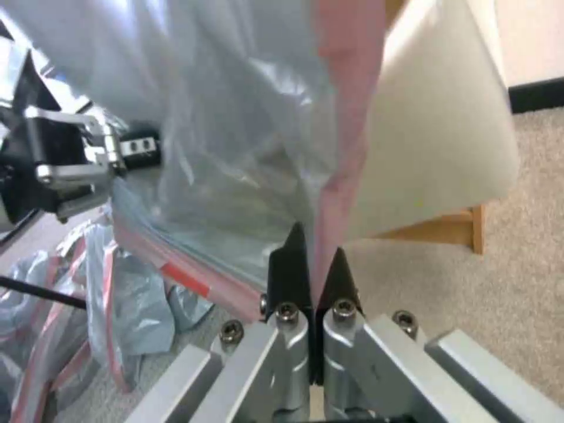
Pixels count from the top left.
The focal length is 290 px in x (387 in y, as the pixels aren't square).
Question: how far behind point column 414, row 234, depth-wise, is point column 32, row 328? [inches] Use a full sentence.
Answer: Measured from the camera, point column 32, row 328 sits behind point column 414, row 234 by 6.0 inches.

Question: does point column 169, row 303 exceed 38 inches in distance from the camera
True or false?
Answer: False

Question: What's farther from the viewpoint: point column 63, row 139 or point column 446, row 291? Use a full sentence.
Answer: Of the pair point column 63, row 139 and point column 446, row 291, the one farther out is point column 446, row 291.

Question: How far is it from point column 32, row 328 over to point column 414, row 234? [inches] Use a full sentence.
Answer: The vector from point column 32, row 328 to point column 414, row 234 has a length of 36.8 inches.

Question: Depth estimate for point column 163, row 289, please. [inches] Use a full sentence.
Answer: The distance between the lens and point column 163, row 289 is 26.4 inches.

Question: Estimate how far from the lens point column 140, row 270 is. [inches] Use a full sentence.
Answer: Relative to the camera, point column 140, row 270 sits at a depth of 27.7 inches.

